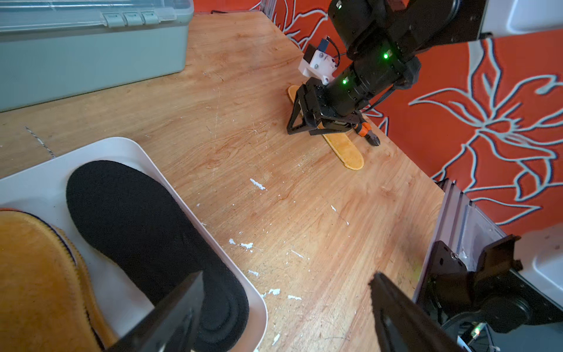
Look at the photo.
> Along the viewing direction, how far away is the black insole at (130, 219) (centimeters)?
20.5 cm.
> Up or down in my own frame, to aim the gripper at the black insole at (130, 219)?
The gripper should go down.
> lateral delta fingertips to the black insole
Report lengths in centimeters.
Best guess: 16.1 cm to the left.
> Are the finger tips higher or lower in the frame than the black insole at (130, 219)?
The finger tips are lower in the frame.
